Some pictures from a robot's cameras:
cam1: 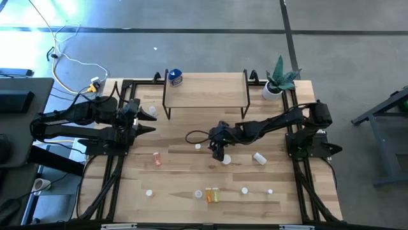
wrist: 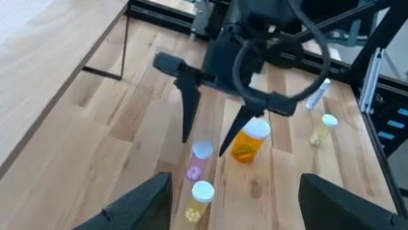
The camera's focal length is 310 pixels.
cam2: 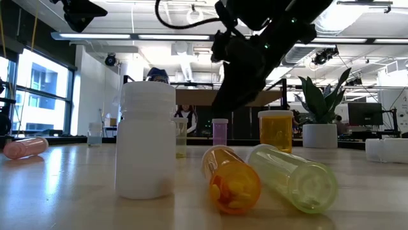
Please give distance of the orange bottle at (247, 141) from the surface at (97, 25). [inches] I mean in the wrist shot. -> ~10.4 in
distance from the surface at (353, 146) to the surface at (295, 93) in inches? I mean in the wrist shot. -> ~6.8 in
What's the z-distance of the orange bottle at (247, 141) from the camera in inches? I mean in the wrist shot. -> ~18.7 in
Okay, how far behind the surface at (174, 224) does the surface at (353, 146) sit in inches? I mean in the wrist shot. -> ~8.4 in
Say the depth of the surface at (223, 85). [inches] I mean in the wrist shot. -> ~15.5 in
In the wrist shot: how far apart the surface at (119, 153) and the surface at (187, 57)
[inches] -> ~12.3 in
